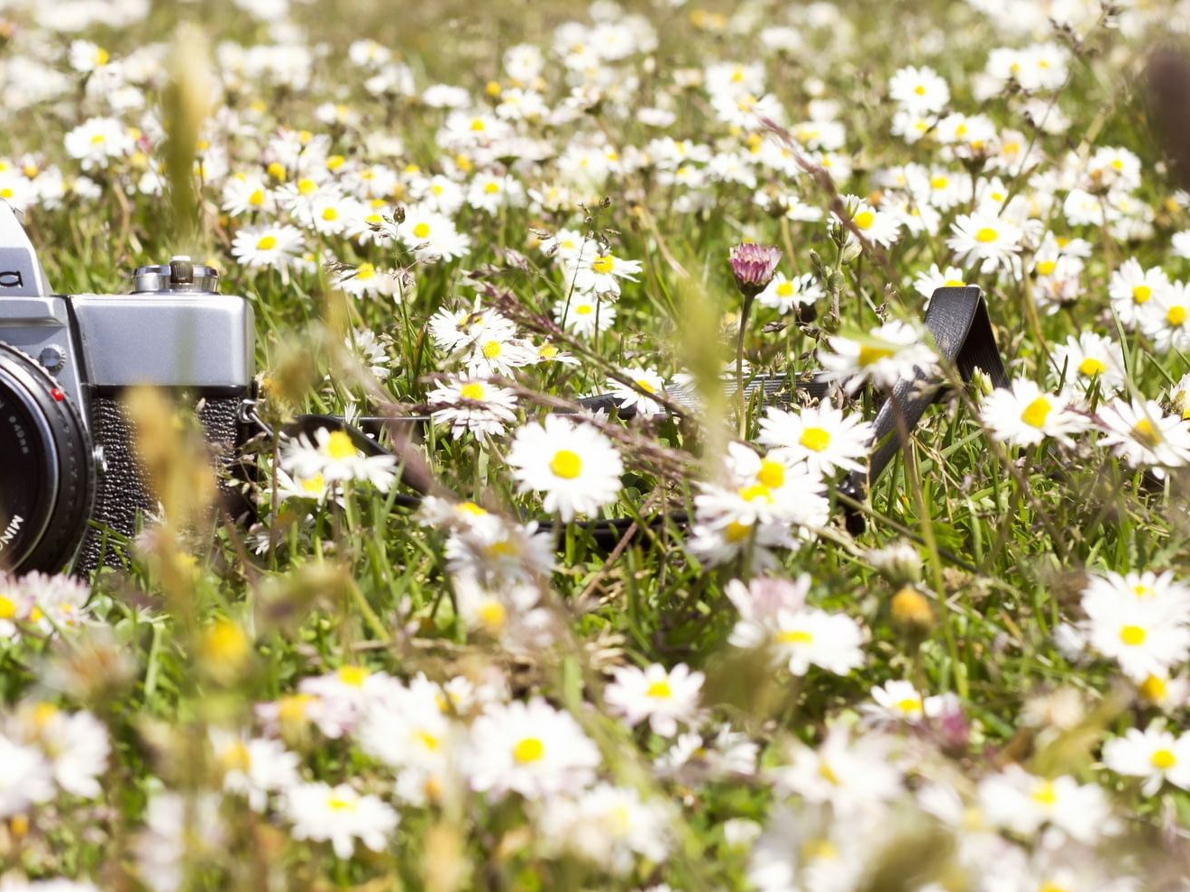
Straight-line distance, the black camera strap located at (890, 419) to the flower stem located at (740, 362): 50 mm.
